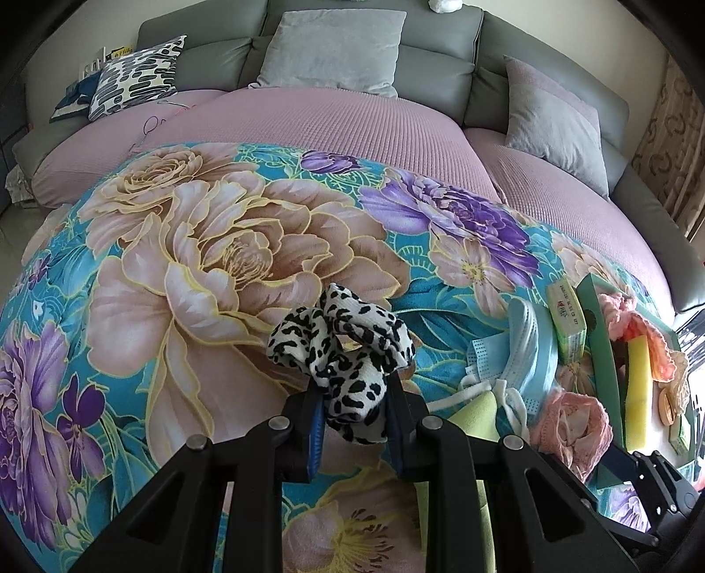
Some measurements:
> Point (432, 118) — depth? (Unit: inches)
20.5 inches
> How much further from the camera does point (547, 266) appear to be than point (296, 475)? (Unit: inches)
7.0 inches
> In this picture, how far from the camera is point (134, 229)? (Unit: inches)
7.3 inches
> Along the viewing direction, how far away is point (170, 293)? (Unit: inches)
6.4 inches
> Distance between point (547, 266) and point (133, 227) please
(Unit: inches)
17.0 inches
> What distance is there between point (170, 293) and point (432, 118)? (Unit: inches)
25.6 inches
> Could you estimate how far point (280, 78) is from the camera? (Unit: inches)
20.3 inches
